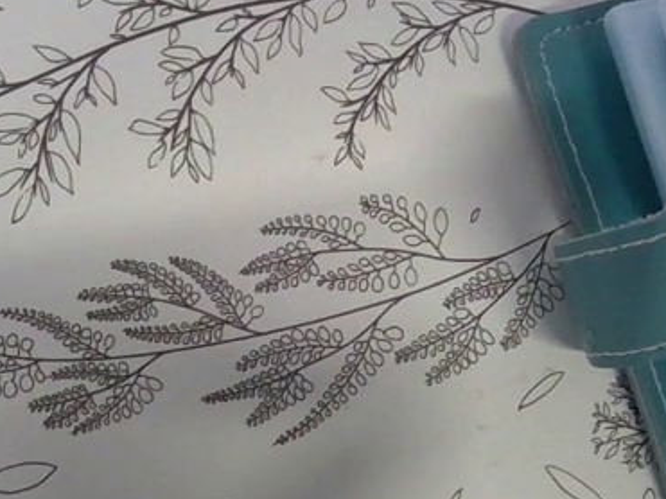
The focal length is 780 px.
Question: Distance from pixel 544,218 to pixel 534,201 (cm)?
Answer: My estimate is 0.4 cm.

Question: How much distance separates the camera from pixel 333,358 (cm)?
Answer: 13.1 cm.

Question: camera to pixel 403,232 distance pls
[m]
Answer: Pixel 403,232 sits about 0.138 m away.

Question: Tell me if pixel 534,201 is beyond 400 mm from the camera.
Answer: no

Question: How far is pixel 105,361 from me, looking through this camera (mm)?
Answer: Estimated at 121 mm.

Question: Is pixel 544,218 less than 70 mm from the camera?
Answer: no

